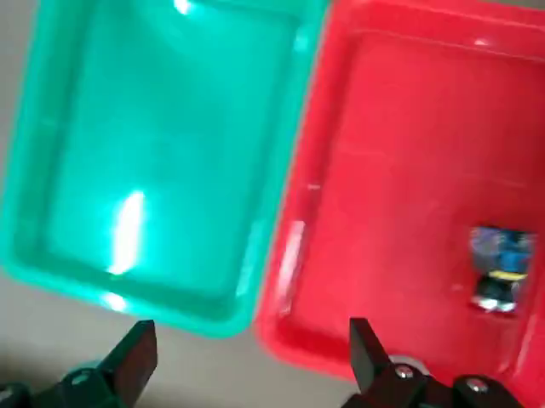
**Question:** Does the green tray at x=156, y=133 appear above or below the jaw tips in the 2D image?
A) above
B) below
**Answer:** A

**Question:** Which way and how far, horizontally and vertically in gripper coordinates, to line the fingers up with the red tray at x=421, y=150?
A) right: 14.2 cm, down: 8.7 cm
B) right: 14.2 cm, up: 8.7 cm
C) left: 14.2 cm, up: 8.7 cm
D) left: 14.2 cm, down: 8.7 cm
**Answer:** B

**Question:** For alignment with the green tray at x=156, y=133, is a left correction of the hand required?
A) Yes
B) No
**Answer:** A

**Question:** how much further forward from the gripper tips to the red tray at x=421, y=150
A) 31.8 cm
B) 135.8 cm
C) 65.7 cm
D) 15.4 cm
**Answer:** D

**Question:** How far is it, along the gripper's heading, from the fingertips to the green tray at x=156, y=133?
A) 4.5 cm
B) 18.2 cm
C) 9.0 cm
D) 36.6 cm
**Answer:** B

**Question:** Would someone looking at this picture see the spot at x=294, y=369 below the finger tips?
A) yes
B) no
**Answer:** A

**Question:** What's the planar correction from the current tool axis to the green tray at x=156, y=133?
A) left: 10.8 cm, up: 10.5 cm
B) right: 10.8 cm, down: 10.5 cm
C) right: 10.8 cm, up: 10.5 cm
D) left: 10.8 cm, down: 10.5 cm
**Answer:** A

